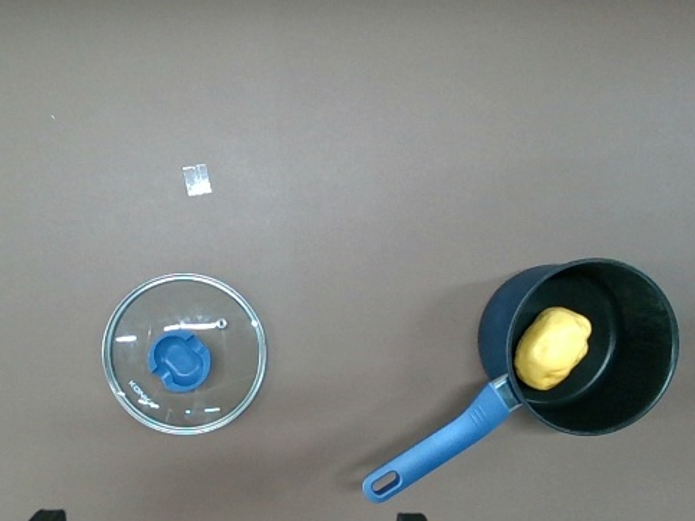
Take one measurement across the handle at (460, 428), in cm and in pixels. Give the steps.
Actual span: about 17.1 cm
Opposite edges: (370, 498), (511, 390)
Span in the image = sqrt((511 - 370)^2 + (498 - 390)^2) = 178 px
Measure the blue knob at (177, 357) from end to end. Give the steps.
Actual span: about 5.8 cm
Opposite edges: (160, 338), (200, 383)
Span in the image = sqrt((200 - 160)^2 + (383 - 338)^2) = 60 px
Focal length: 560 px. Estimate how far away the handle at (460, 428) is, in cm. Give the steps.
Distance from the camera = focal length * actual span / span in the image = 560 * 17.1 / 178 = 53.8 cm
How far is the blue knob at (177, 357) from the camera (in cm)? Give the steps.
Distance from the camera = focal length * actual span / span in the image = 560 * 5.8 / 60 = 54.1 cm
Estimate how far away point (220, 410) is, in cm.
59.8
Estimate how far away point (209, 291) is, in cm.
58.8
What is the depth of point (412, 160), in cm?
58.6
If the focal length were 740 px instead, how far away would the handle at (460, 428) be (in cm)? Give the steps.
Distance from the camera = focal length * actual span / span in the image = 740 * 17.1 / 178 = 71.1 cm
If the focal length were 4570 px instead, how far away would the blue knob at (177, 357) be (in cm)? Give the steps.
Distance from the camera = focal length * actual span / span in the image = 4570 * 5.8 / 60 = 441.8 cm
